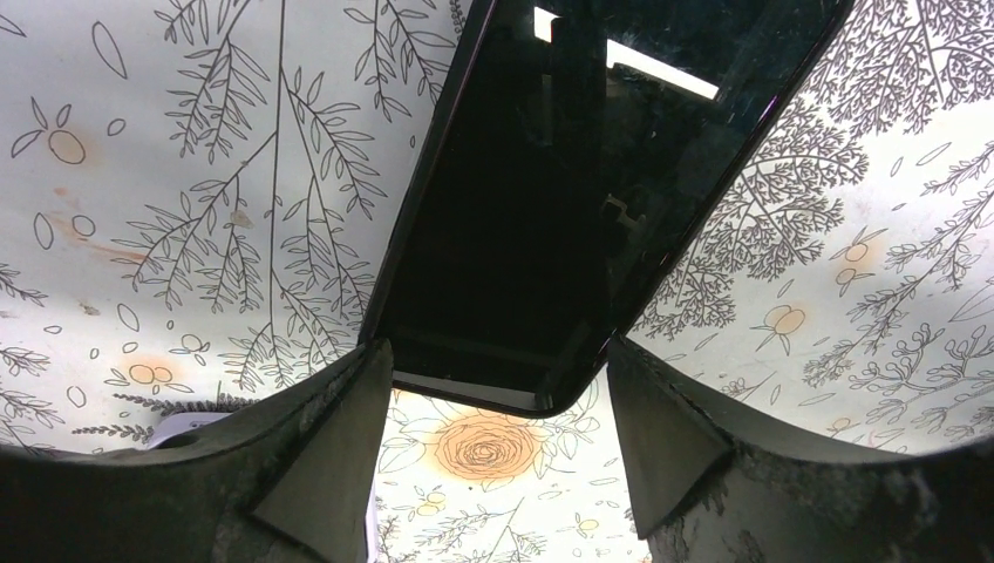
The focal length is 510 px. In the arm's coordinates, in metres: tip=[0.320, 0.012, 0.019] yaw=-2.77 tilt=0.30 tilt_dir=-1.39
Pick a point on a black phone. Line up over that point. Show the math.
Black phone: at (612, 100)
Going straight down, the gripper lands at: (498, 336)
Error right in the image ≈ 0.027 m
Error up in the image ≈ 0.069 m
Image right, in the arm's axes = (cos(yaw), sin(yaw)) = (cos(-2.77), sin(-2.77)) = (-0.932, -0.363)
Image up, in the arm's axes = (-sin(yaw), cos(yaw)) = (0.363, -0.932)
Move = error right * image right + error up * image up = 0.027 * (-0.932, -0.363) + 0.069 * (0.363, -0.932) = (0.000, -0.074) m
Goal = tip + move = (0.320, 0.012) + (0.000, -0.074) = (0.320, -0.062) m
Length of the move = sqrt(0.000^2 + (-0.074)^2) = 0.074 m
Lined up already (within 0.02 m)? 0.074 >= 0.02, so no
